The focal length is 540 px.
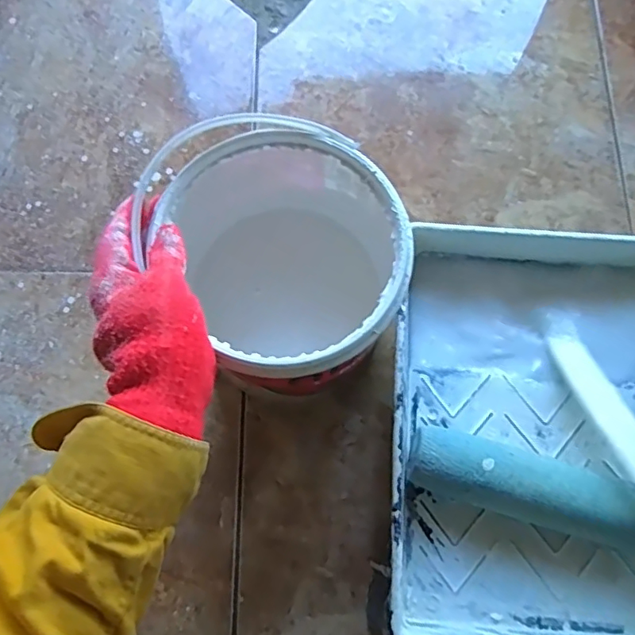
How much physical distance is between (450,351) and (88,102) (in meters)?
0.487

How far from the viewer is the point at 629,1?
0.655 m

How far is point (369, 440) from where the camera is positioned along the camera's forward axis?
51.9 cm

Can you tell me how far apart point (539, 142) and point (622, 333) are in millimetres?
231

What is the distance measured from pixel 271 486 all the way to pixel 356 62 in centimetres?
48.3

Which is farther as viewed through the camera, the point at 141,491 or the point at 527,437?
the point at 527,437

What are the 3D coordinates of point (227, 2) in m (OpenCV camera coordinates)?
(-0.109, -0.383, 0.659)

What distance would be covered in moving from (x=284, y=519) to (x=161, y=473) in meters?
0.224

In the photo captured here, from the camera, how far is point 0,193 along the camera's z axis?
1.940ft

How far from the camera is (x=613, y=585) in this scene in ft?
1.489

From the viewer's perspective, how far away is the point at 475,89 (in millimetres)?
623

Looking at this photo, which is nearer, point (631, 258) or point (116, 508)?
point (116, 508)

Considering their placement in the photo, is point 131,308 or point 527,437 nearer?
point 131,308

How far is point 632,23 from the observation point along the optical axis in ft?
2.125

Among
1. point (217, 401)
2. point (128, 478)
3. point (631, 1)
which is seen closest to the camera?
point (128, 478)

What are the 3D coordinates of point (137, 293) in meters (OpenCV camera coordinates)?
(-0.107, -0.014, 0.324)

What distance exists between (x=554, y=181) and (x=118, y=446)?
518mm

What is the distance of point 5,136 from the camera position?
0.607 meters

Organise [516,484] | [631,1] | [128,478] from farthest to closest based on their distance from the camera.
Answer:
1. [631,1]
2. [516,484]
3. [128,478]

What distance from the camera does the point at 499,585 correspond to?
17.68 inches

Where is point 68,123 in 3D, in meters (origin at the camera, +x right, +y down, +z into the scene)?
(-0.281, -0.219, 0.611)

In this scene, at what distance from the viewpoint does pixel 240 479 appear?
51.1 centimetres

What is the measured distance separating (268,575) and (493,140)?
1.662 ft
